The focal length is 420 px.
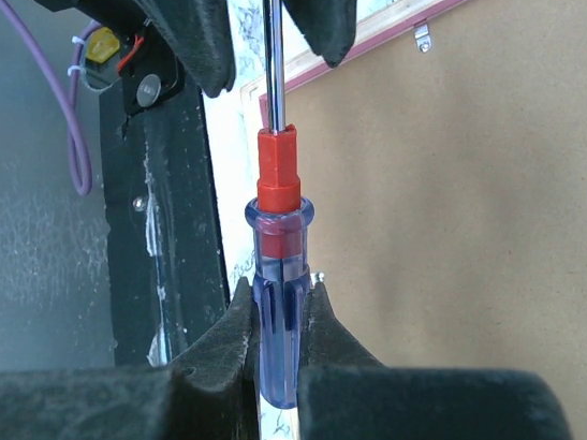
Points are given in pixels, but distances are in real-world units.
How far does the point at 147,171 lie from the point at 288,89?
0.502 feet

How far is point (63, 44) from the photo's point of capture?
1.600ft

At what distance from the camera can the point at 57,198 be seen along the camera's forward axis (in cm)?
44.1

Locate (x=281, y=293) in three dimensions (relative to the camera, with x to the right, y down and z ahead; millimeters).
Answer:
(-3, 22, 126)

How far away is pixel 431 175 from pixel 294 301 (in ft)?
0.433

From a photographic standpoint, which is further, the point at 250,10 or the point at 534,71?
the point at 250,10

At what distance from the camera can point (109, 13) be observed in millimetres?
370

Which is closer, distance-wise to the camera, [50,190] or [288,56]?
[288,56]

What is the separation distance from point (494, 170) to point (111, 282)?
1.037 feet

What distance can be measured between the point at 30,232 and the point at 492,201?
18.10 inches

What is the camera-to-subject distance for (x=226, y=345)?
0.286ft

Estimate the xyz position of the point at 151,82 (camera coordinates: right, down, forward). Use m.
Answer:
(-0.125, -0.121, 0.379)

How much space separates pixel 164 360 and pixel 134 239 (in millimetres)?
106

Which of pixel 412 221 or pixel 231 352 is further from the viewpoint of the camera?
pixel 412 221

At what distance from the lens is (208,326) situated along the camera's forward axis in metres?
0.305

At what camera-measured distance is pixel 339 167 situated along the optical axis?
0.257 meters

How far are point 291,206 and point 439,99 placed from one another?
0.491 feet

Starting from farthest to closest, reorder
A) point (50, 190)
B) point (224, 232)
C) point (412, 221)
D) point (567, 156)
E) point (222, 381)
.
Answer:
1. point (50, 190)
2. point (224, 232)
3. point (412, 221)
4. point (567, 156)
5. point (222, 381)

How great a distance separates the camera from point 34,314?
0.429 metres

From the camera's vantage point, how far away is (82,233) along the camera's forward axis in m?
0.406

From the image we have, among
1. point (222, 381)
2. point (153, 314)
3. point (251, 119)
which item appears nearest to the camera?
point (222, 381)

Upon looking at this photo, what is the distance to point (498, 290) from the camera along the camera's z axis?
197 mm

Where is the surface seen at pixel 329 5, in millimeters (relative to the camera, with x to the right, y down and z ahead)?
(9, -54, 108)
